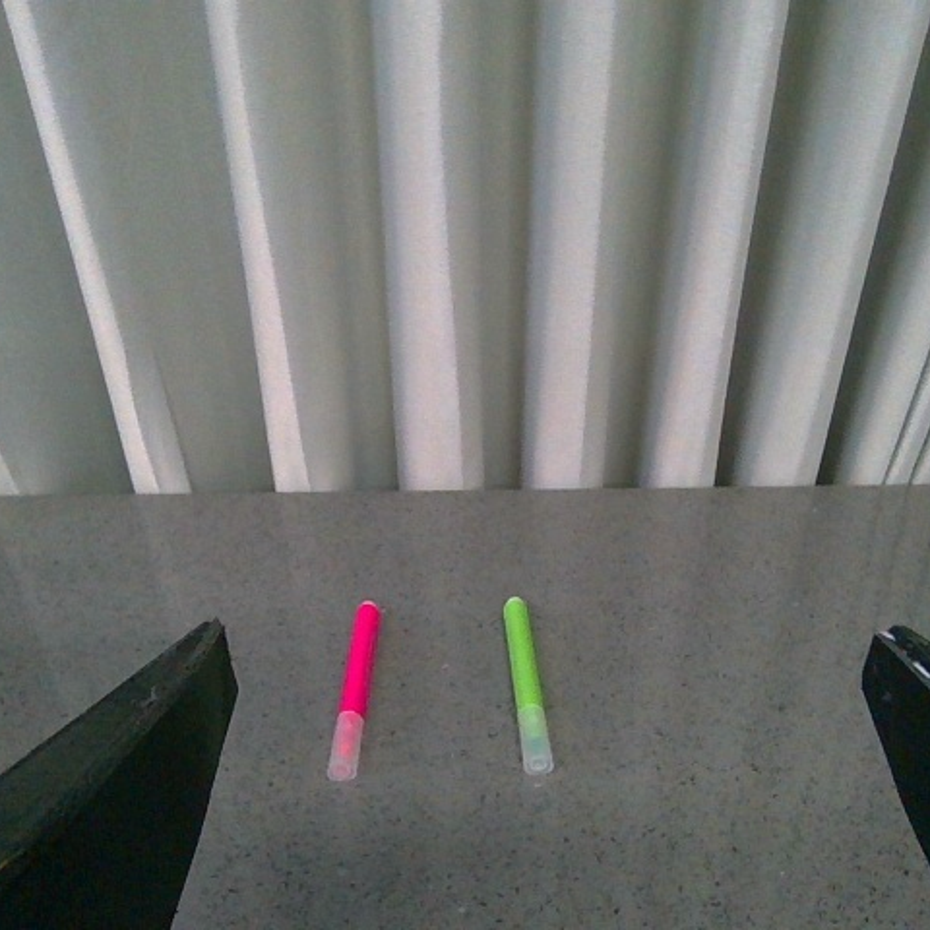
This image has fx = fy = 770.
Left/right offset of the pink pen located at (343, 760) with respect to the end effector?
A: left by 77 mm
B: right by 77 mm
A
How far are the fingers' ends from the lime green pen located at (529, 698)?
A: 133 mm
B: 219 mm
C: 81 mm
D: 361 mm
D
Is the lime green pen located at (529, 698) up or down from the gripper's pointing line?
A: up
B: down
B
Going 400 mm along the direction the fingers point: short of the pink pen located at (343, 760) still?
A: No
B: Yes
A
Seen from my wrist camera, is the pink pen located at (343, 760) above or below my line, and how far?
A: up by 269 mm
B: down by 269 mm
B
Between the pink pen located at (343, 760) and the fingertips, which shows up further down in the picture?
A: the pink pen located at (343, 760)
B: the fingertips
A
